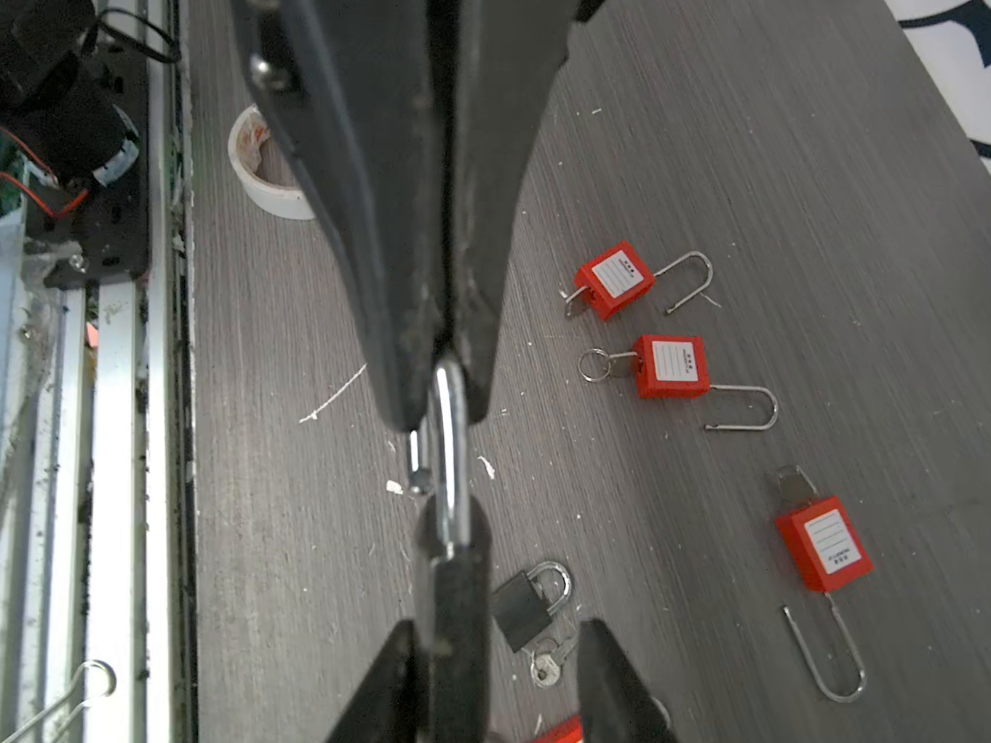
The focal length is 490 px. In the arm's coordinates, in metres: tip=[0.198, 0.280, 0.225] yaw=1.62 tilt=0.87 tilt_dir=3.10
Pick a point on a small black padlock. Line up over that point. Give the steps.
Small black padlock: pixel (452, 641)
Spot straight below the gripper: (497, 642)
Error right in the picture ≈ -0.010 m
Error up in the picture ≈ 0.002 m
Picture right, in the arm's axes = (cos(yaw), sin(yaw)) = (cos(1.62), sin(1.62)) = (-0.049, 0.999)
Picture up, in the arm's axes = (-sin(yaw), cos(yaw)) = (-0.999, -0.049)
Move = error right * picture right + error up * picture up = -0.010 * (-0.049, 0.999) + 0.002 * (-0.999, -0.049) = (-0.002, -0.010) m
Target = tip + move = (0.198, 0.280) + (-0.002, -0.010) = (0.196, 0.270) m
Length of the move = sqrt((-0.002)^2 + (-0.010)^2) = 0.010 m
Lined up before the move (within 0.02 m)? 0.010 < 0.02, so yes
